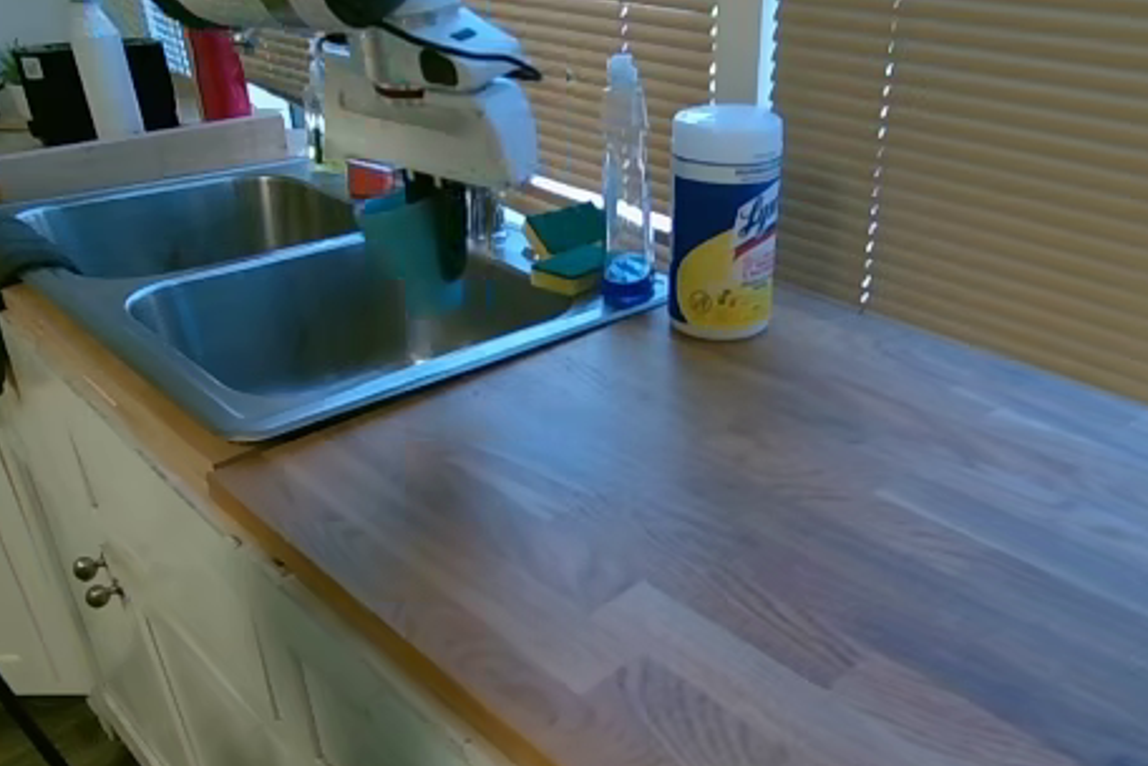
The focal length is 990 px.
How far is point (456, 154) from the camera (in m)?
0.77
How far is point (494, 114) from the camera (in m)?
0.72
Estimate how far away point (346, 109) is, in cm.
80.8
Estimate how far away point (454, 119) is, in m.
0.75
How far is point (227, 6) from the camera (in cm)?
63.5
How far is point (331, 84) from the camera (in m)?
0.80
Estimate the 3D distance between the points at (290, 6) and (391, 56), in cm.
10.4
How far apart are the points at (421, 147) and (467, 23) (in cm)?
10.1
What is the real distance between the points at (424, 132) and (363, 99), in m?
0.07
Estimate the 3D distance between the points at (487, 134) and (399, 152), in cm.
10.5
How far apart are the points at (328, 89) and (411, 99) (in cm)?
10.3
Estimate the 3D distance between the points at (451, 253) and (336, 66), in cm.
16.8
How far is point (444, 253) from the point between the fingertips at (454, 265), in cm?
2.2
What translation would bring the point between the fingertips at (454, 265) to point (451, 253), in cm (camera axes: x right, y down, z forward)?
0.2, -0.6, -2.3
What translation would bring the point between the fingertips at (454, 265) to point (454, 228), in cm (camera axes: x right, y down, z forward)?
0.7, -2.4, -3.6
